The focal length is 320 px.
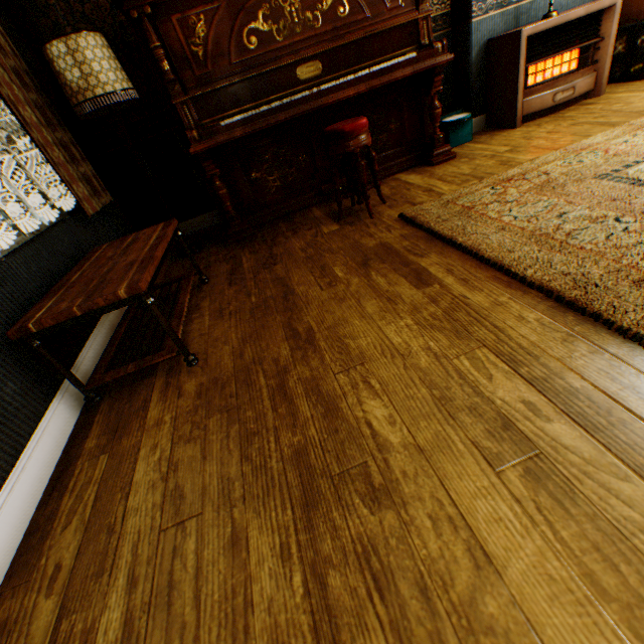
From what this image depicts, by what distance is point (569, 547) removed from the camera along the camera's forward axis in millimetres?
783

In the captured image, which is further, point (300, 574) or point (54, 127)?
point (54, 127)

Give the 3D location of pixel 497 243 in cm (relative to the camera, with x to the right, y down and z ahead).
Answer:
(102, -46, 188)

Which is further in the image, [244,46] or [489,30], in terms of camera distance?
[489,30]

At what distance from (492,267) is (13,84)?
3.40 metres

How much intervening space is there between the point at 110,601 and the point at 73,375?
1.13 metres

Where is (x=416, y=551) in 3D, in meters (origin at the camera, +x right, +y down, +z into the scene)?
(0.25, 0.62, 0.86)

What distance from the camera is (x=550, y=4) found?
340 cm

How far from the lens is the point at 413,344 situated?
1.47 m

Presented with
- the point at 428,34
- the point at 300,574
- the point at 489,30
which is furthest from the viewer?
the point at 489,30

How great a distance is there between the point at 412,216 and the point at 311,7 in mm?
2031

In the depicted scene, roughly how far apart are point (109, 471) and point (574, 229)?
259 cm

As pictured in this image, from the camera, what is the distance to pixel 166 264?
3.47 metres

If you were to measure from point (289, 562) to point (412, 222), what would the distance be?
7.43 ft

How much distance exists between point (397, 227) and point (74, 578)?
2576 millimetres

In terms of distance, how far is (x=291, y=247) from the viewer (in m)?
2.84

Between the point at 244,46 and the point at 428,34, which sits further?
the point at 428,34

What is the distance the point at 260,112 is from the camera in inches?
110

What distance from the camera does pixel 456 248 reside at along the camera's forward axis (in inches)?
79.6

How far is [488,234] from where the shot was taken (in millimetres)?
1979

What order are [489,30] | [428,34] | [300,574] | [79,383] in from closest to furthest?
[300,574] → [79,383] → [428,34] → [489,30]

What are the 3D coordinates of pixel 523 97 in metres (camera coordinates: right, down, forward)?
(2.29, -2.56, 3.66)

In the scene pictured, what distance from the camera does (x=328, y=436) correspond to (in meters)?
1.22
